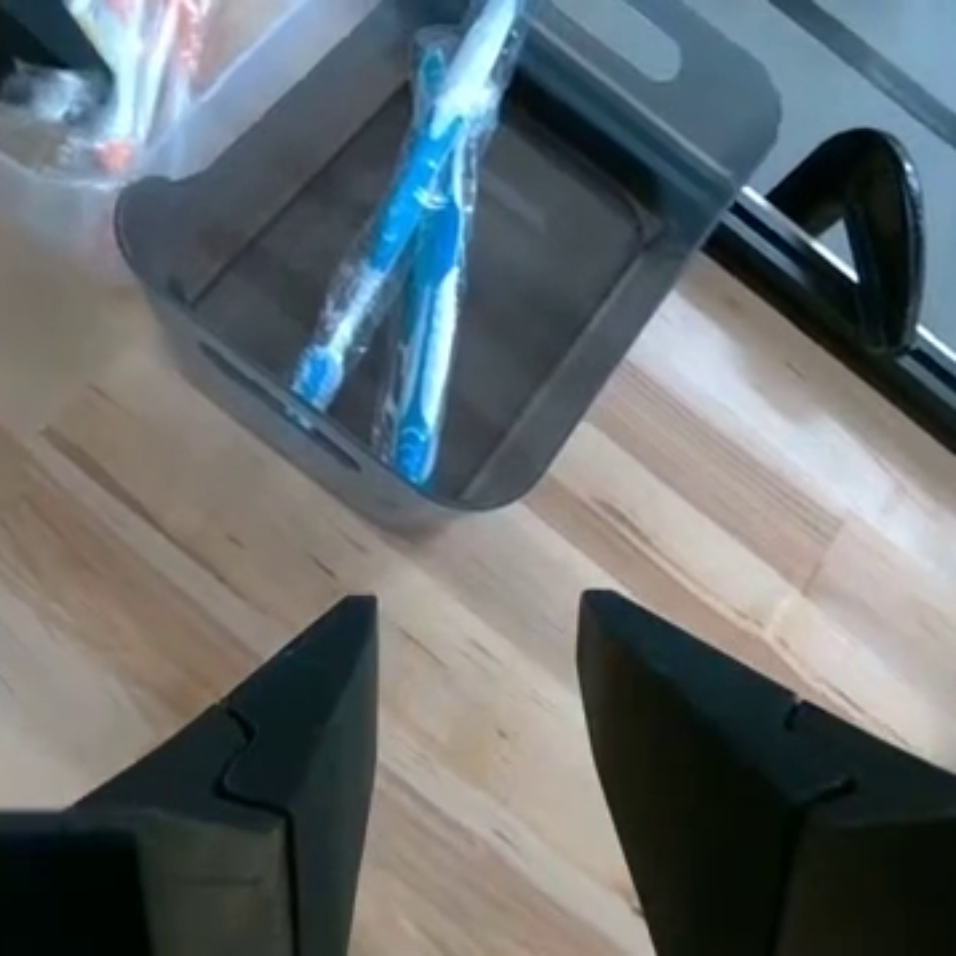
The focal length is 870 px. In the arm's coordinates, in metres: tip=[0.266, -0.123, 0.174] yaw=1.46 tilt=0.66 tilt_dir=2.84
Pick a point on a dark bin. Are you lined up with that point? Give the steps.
Dark bin: at (639, 126)
Where the gripper would land if lowered straight down: (361, 691)
Error right in the image ≈ 0.102 m
Error up in the image ≈ 0.212 m
Image right, in the arm's axes = (cos(yaw), sin(yaw)) = (cos(1.46), sin(1.46)) = (0.111, 0.994)
Image up, in the arm's axes = (-sin(yaw), cos(yaw)) = (-0.994, 0.111)
Move = error right * image right + error up * image up = 0.102 * (0.111, 0.994) + 0.212 * (-0.994, 0.111) = (-0.199, 0.125) m
Goal = tip + move = (0.266, -0.123) + (-0.199, 0.125) = (0.067, 0.002) m
Distance to move = sqrt((-0.199)^2 + 0.125^2) = 0.235 m
Lined up (within 0.02 m)? 0.235 >= 0.02, so no
